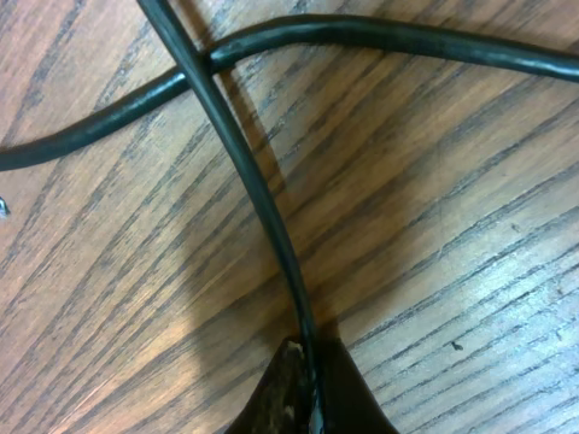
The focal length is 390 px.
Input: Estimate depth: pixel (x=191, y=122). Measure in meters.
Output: 0.080 meters, roughly.
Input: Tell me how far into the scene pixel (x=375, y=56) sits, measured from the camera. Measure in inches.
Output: Pixel (x=375, y=56) sits about 2.7 inches away.
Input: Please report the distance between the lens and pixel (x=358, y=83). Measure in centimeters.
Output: Its depth is about 7.2 centimeters.
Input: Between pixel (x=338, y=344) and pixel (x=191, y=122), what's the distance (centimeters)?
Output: roughly 5.6 centimeters
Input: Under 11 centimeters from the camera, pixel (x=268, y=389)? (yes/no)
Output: yes
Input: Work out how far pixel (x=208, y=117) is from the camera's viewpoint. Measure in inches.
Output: Its depth is about 3.0 inches.
